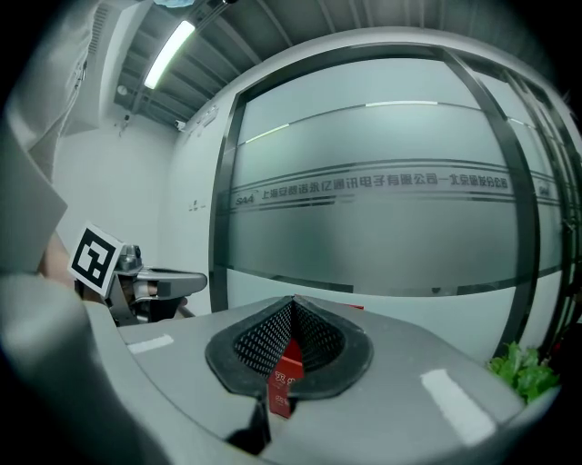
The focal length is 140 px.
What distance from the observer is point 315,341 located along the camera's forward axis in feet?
0.261

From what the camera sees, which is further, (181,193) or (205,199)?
(181,193)

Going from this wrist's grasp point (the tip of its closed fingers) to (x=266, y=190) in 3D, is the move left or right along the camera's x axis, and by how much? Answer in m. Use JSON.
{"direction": "left", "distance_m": 0.165}

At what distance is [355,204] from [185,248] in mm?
1625

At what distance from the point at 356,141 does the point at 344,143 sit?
7.0 cm

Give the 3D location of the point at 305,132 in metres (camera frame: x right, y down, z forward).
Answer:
(0.077, -0.631, 0.769)

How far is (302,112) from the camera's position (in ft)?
2.580

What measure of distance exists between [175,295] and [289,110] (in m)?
1.218

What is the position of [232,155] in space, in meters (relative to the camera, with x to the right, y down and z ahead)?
(-0.521, -0.640, 1.036)

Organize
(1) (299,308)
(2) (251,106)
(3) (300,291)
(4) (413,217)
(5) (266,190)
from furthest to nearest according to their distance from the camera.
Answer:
1. (2) (251,106)
2. (5) (266,190)
3. (3) (300,291)
4. (4) (413,217)
5. (1) (299,308)

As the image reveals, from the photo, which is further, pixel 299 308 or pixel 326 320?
pixel 299 308

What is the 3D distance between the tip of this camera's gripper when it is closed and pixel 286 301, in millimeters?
8

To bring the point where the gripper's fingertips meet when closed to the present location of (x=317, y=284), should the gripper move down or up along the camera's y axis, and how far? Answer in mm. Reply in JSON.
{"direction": "down", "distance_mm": 236}

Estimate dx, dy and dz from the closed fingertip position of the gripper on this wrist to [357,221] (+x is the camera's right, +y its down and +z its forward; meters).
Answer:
(0.317, -0.096, 0.512)

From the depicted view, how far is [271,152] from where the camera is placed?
879 mm

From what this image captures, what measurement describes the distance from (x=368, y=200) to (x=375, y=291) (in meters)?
0.439

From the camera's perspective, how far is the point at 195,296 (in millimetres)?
1150

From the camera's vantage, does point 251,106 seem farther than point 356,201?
Yes

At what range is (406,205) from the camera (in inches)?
20.34

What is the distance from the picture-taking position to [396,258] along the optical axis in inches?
20.77

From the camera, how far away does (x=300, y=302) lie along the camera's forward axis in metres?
0.098

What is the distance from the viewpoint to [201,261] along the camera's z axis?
108.7cm

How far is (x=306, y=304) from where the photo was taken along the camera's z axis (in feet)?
0.311

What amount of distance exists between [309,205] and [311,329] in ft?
2.252

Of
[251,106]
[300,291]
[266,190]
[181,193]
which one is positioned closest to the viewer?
[300,291]

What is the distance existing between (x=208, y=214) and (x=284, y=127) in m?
0.916

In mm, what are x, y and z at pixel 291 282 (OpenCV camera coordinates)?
(-9, 304, 757)
